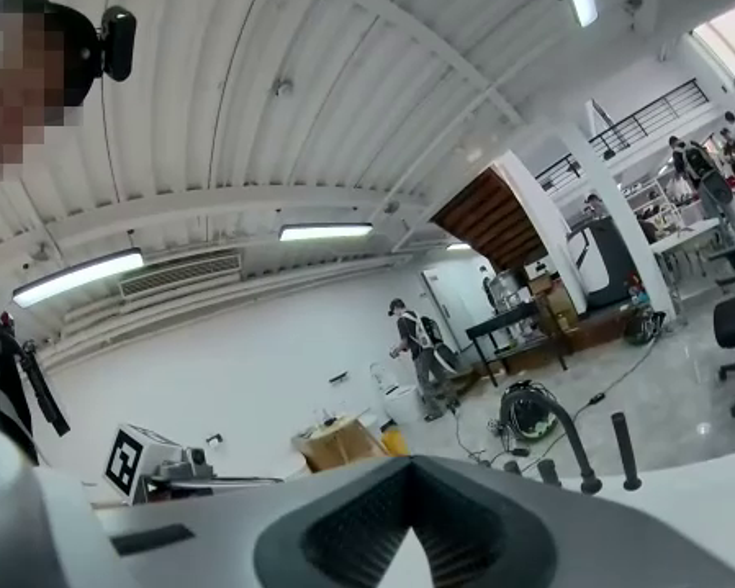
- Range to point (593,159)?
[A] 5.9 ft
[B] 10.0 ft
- [A]
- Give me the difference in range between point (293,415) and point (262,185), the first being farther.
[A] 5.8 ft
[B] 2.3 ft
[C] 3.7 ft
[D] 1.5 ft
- [B]
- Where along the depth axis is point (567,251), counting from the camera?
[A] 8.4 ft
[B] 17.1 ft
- [A]
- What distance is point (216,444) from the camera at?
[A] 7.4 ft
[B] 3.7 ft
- [A]
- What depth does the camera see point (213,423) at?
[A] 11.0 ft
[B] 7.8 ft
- [B]
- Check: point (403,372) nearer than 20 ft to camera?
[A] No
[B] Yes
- [B]
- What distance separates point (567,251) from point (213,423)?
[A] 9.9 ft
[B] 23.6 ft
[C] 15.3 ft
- [C]
